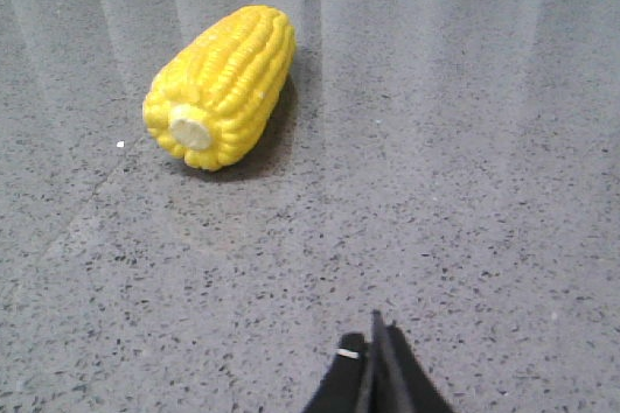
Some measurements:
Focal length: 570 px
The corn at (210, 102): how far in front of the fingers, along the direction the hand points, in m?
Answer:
0.146
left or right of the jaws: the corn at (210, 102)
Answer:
left
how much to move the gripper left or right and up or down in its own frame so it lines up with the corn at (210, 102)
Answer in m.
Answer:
left: 0.069, then up: 0.031
